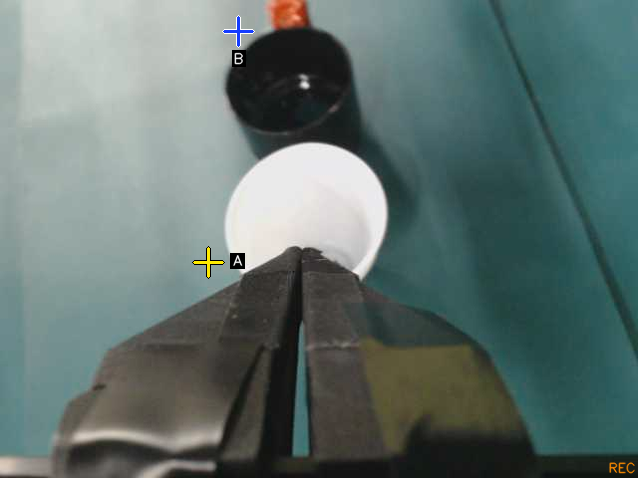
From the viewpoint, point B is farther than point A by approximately 6 centimetres.
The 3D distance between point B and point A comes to 18 centimetres.
